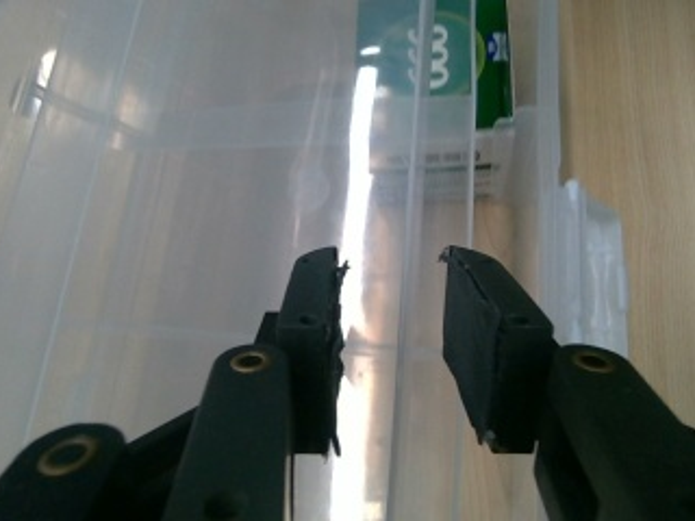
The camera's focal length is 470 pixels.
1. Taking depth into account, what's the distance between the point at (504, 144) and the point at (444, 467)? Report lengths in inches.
6.6 in
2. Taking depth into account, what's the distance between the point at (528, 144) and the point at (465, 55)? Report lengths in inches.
2.1 in
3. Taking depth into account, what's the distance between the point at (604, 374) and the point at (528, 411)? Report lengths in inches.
0.7 in
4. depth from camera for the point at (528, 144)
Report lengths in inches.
8.3 in
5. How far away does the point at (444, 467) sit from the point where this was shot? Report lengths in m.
0.248 m
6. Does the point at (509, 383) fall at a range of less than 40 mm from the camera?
No
